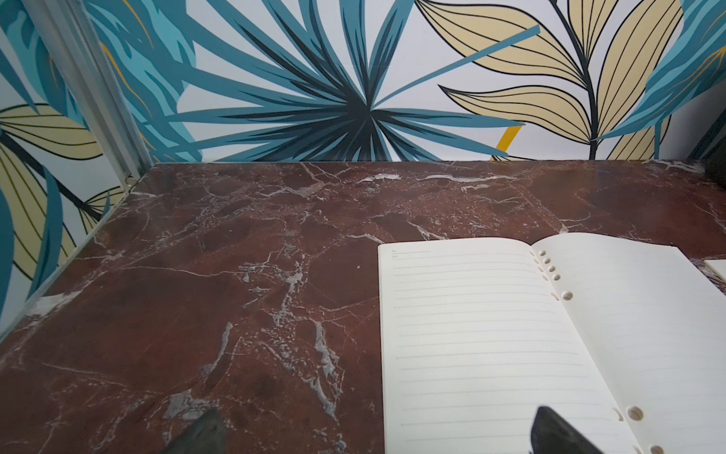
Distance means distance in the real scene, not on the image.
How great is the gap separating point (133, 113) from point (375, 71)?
0.313 m

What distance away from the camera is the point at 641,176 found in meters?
0.405

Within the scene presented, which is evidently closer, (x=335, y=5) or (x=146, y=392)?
(x=146, y=392)

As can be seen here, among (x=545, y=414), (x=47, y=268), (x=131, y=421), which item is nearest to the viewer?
(x=545, y=414)

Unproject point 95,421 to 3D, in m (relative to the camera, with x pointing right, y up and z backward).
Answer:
(-0.155, -0.106, -0.181)

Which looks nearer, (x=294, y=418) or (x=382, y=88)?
(x=294, y=418)

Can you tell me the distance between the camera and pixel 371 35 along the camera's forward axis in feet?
1.249

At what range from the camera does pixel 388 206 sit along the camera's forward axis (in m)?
0.346

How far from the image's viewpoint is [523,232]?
0.312 metres

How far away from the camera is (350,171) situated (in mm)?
405

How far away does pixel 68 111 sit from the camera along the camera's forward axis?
367 mm

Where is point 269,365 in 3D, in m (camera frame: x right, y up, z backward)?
(-0.062, -0.087, -0.206)

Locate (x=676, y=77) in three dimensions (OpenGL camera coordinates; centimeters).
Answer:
(43.4, 19.3, -41.8)

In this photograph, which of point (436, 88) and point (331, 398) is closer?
point (331, 398)

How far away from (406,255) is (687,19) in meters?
0.465

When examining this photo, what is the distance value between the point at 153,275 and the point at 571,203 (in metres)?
0.433

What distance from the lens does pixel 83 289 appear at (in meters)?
0.256

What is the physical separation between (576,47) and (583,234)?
0.798 feet

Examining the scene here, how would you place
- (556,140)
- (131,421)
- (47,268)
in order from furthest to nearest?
1. (556,140)
2. (47,268)
3. (131,421)

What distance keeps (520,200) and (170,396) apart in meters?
0.370

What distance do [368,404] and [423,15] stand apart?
388 mm

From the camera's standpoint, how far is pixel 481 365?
0.205m

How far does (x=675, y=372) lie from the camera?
0.657 feet
